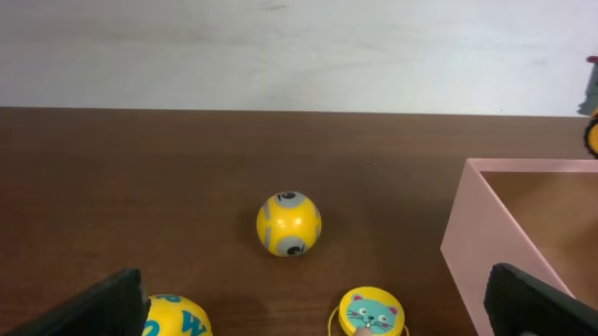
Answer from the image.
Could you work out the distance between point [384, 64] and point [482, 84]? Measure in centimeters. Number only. 17.9
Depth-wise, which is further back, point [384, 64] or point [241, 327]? point [384, 64]
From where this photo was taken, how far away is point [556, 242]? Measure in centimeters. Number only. 33.4
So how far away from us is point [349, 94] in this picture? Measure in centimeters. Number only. 60.7
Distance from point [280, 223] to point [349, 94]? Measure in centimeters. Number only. 36.1
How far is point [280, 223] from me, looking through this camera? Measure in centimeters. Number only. 30.8
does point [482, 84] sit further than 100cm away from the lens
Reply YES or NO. NO
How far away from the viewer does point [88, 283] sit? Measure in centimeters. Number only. 30.9
